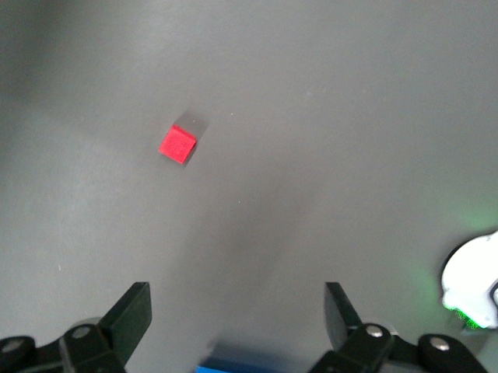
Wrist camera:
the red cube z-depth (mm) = 392
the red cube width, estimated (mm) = 36
